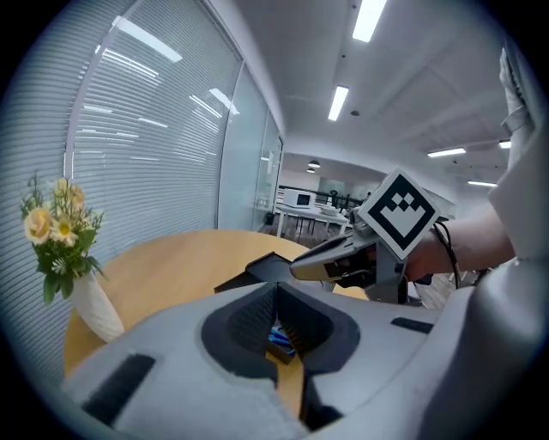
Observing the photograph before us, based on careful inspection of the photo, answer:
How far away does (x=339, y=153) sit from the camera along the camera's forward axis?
3.578 m

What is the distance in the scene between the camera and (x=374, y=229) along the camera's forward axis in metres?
0.105

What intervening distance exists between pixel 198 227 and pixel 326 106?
4.150m

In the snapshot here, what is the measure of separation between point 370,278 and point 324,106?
4.350 meters

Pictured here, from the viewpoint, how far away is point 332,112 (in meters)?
2.178

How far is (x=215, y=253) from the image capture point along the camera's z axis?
0.540 metres

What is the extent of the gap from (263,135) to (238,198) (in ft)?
4.092

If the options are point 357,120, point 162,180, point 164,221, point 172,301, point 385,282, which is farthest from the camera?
point 357,120

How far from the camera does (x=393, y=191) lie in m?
0.093

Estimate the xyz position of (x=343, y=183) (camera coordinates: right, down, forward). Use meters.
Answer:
(2.798, -1.421, 4.721)

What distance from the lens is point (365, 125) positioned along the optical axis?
302.4cm

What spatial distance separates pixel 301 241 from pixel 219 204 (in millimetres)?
1863

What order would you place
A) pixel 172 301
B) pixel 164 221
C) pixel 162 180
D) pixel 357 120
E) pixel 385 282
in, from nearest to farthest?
pixel 385 282, pixel 172 301, pixel 162 180, pixel 164 221, pixel 357 120

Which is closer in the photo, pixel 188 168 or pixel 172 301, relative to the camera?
pixel 172 301

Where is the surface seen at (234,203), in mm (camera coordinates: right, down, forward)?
(-492, -199, 1592)

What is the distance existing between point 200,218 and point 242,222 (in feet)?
3.044

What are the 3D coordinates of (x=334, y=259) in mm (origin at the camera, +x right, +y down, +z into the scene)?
(70, 47, 137)

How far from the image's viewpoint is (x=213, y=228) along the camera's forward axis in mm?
1258

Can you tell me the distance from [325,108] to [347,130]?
39.01 inches

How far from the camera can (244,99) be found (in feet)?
3.801

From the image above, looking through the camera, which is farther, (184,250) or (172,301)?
(184,250)

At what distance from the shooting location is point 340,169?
4.555 m
